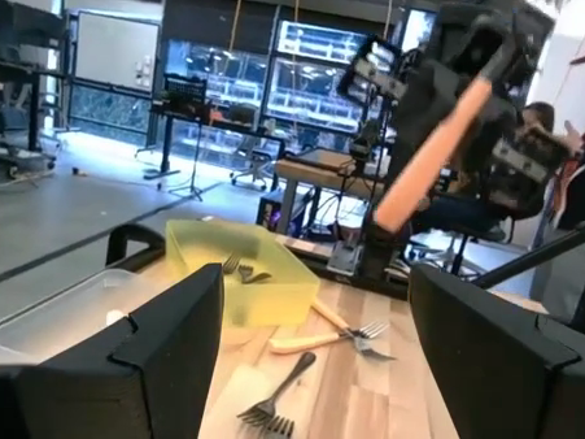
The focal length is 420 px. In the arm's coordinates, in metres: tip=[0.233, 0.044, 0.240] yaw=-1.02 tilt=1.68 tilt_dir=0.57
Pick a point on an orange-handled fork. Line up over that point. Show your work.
Orange-handled fork: at (428, 153)
Where the gripper would land: below the picture
Gap right in the picture: about 0.079 m
Gap up in the picture: about 0.164 m
Picture right, in the arm's axes = (cos(yaw), sin(yaw)) = (cos(-1.02), sin(-1.02)) = (0.523, -0.852)
Picture up, in the arm's axes = (-sin(yaw), cos(yaw)) = (0.852, 0.523)
Move = gap right * picture right + gap up * picture up = 0.079 * (0.523, -0.852) + 0.164 * (0.852, 0.523) = (0.181, 0.018) m
Target = tip + move = (0.233, 0.044) + (0.181, 0.018) = (0.414, 0.062) m
Length of the move = sqrt(0.181^2 + 0.018^2) = 0.182 m
Lined up before moving (within 0.02 m)? 0.182 >= 0.02, so no
